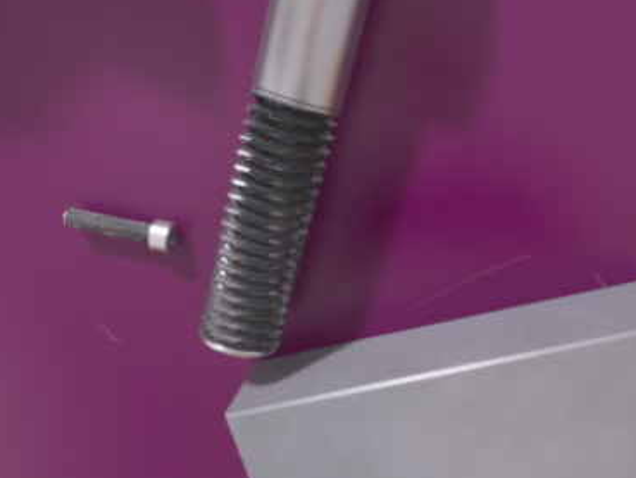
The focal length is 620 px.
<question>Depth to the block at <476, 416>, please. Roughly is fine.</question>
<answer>14 cm</answer>
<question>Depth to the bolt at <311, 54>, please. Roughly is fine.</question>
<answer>13 cm</answer>
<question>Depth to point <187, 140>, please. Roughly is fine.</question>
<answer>16 cm</answer>
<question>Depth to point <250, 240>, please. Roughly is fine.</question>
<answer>14 cm</answer>
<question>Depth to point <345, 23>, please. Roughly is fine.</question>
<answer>13 cm</answer>
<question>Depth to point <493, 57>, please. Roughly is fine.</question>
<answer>14 cm</answer>
